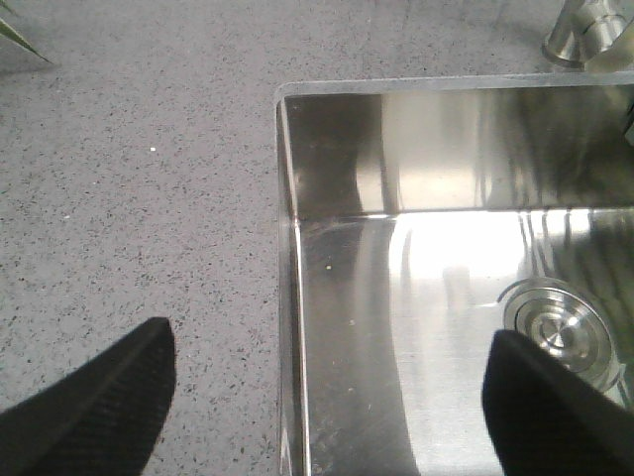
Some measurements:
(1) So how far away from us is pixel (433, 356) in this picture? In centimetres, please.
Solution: It's about 50.3 centimetres away.
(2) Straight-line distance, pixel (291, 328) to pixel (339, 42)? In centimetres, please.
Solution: Somewhere around 30.1 centimetres.
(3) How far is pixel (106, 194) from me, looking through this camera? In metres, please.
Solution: 0.376 metres.
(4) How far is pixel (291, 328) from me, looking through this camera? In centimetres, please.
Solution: It's 51.5 centimetres away.
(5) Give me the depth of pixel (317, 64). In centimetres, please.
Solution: About 47.6 centimetres.
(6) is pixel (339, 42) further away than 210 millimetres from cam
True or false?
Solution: true
